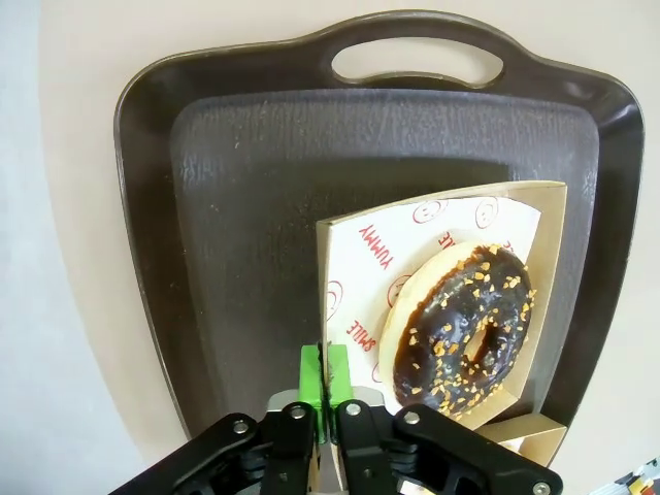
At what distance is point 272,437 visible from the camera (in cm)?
9.3

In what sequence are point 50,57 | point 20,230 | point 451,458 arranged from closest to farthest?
1. point 451,458
2. point 50,57
3. point 20,230

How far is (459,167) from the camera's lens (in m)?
0.184

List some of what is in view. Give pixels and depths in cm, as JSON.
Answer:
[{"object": "box", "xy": [340, 232], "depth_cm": 13.2}]

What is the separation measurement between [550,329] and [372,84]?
19.6 cm

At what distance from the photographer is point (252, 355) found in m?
0.216

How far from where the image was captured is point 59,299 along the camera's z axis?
0.199m

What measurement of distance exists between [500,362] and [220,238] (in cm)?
15.7

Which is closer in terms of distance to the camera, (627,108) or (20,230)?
(627,108)

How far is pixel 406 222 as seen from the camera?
5.60 inches

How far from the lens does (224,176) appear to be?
179 millimetres

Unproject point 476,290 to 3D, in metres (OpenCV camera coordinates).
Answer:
(0.061, 0.016, 0.147)

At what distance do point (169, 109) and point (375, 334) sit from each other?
0.468ft

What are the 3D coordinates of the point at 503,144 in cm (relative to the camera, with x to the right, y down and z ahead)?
(9.4, -5.8, 18.1)

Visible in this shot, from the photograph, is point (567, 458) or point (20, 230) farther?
point (567, 458)

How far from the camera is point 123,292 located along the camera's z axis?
0.199 metres

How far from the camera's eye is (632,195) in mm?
171

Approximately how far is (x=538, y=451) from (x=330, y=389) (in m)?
0.248
